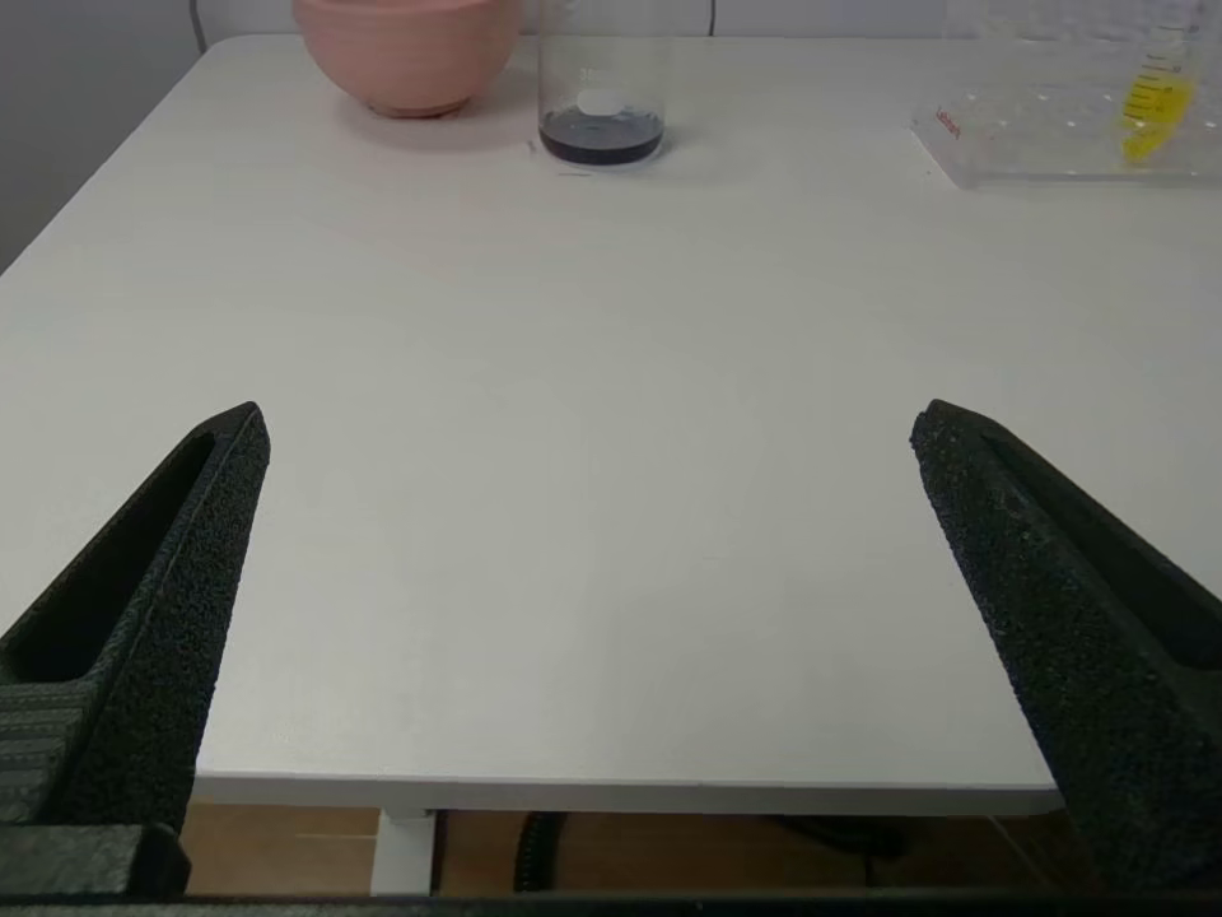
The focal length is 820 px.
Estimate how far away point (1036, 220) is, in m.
0.419
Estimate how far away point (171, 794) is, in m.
0.085
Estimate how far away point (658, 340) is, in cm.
35.3
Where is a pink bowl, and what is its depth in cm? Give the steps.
Position in the image: (413, 52)
Edge pixels: (315, 58), (507, 58)
Apparent size = 507 - 315 = 192 px
Actual size ~ 11.4 cm
Depth = focal length * actual size / apparent size = 820 * 11.4 / 192 = 48.7 cm
